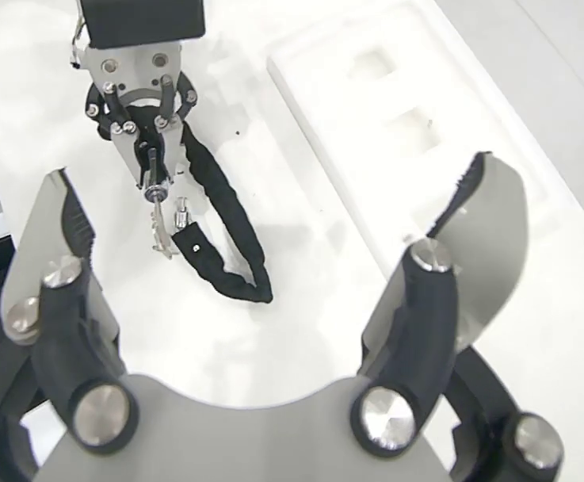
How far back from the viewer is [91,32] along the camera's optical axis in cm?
18.5

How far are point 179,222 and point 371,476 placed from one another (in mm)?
393

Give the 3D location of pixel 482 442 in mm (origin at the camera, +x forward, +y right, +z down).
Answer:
(85, 38, 40)

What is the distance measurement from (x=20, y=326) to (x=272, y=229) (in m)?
0.365

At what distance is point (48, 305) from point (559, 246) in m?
0.512

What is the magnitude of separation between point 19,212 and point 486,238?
0.499 m

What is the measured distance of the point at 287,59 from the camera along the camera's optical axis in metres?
0.407

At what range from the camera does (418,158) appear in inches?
16.49

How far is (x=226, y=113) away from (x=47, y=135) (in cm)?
22.3

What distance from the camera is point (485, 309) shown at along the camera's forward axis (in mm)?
83

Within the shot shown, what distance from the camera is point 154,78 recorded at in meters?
0.274

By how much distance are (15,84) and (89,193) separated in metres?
0.182

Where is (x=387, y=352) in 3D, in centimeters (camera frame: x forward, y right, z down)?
(8.0, 1.8, 2.1)

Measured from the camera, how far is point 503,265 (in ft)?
0.271

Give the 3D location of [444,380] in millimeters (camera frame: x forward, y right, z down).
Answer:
(75, 27, 24)

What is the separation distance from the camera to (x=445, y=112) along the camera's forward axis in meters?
0.421

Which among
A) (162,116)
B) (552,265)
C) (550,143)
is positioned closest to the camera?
(162,116)

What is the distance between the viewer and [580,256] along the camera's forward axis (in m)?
0.451

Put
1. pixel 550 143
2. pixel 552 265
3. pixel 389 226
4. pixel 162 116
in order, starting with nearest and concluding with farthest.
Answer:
pixel 162 116
pixel 389 226
pixel 552 265
pixel 550 143

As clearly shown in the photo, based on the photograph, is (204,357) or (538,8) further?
(538,8)

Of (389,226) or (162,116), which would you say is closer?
(162,116)

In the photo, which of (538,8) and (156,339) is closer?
(156,339)

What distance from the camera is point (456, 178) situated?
421 mm
